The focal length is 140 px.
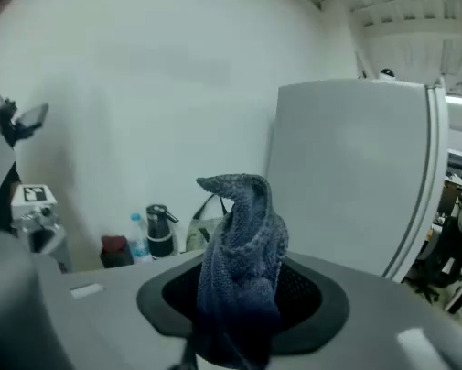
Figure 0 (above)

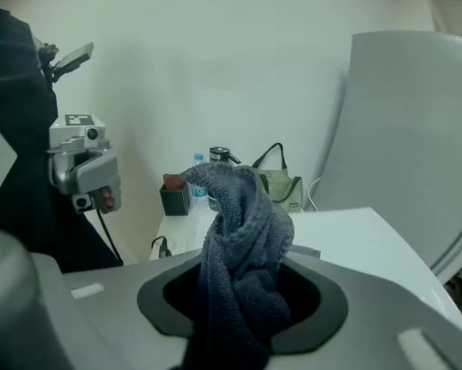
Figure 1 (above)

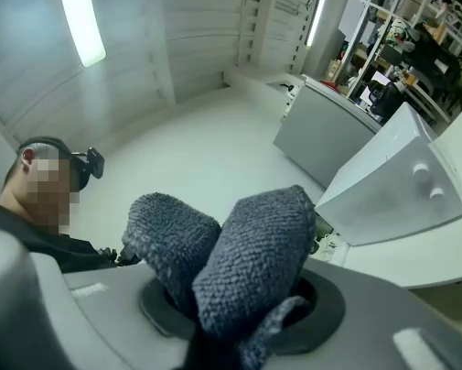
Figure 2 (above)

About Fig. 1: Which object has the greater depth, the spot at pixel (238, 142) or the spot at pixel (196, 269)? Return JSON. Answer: {"answer": "spot at pixel (238, 142)"}
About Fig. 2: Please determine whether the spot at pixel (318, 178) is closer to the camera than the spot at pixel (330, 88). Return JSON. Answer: {"answer": false}
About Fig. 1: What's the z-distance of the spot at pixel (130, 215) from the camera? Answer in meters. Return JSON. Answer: {"answer_m": 0.624}
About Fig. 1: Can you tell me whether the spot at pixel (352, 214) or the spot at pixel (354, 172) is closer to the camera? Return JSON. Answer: {"answer": "spot at pixel (352, 214)"}
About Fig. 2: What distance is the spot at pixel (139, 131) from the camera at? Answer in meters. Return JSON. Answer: {"answer_m": 1.308}
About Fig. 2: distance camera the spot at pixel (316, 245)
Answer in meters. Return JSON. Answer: {"answer_m": 0.724}
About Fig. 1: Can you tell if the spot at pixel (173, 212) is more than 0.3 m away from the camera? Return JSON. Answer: {"answer": true}
